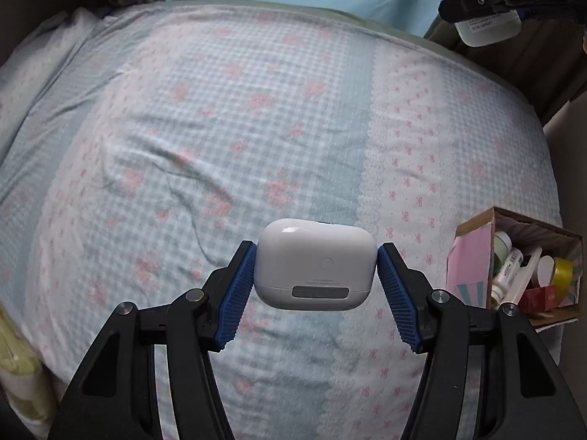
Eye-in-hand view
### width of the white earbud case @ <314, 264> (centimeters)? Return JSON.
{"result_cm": 5}

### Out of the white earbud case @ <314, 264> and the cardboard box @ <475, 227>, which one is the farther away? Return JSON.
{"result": "cardboard box"}

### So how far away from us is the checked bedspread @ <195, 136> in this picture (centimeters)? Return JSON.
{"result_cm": 39}

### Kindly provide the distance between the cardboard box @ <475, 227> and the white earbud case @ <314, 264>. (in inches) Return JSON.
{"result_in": 13}

